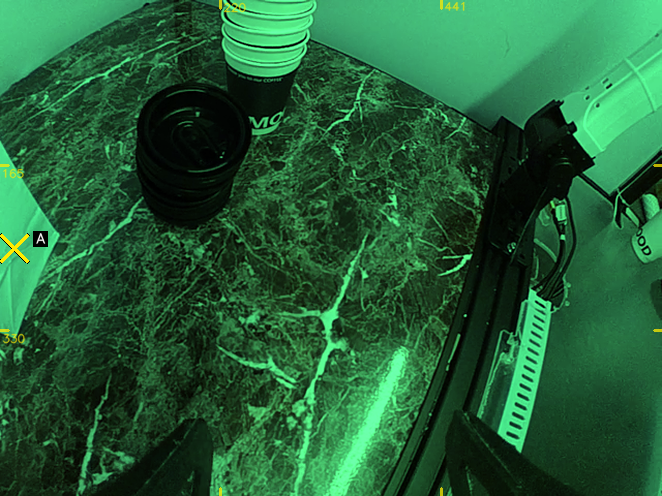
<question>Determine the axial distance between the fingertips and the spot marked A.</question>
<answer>The spot marked A is 13.5 cm ahead.</answer>
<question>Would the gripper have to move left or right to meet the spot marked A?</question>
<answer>I'd say left.</answer>
